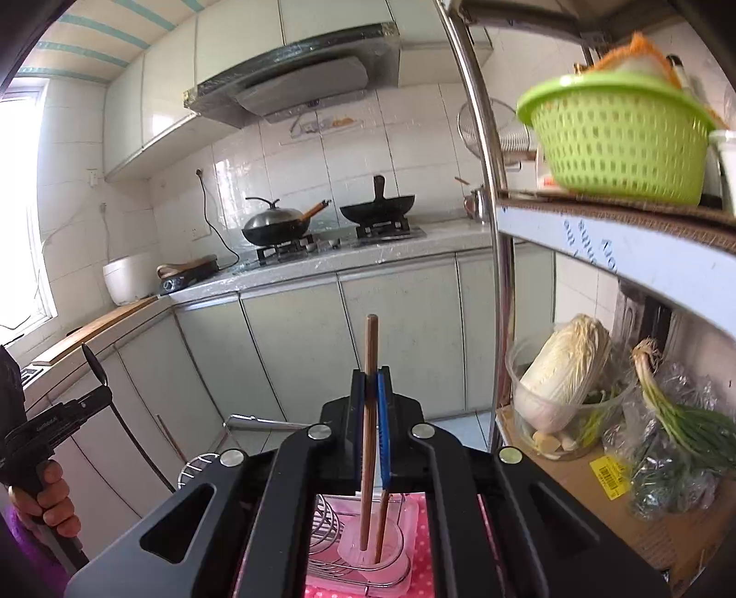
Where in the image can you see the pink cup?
(368,552)

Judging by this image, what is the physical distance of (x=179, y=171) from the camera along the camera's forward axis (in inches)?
53.20

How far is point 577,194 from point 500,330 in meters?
0.32

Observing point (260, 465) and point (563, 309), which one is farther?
point (563, 309)

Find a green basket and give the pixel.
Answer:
[617, 137]

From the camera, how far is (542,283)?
876 mm

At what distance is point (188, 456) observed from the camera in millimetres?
919

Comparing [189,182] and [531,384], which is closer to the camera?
[531,384]

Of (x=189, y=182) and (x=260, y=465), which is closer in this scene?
(x=260, y=465)

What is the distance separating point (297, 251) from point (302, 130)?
0.70m

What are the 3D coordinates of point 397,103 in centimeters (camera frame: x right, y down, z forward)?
(14.5, -101.7, 117.8)

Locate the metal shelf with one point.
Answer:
(620, 234)

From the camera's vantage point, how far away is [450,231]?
94.4 cm

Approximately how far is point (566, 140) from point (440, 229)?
91.8cm

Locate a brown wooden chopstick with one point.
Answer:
(370, 349)

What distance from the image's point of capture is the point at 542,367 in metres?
0.37

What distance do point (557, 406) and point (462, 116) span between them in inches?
19.16

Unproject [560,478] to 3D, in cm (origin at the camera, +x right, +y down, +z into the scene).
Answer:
(29.4, 26.9, 29.9)

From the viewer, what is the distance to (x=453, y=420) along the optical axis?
1127mm

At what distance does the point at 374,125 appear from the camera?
1231 mm

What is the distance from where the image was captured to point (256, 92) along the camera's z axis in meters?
0.92
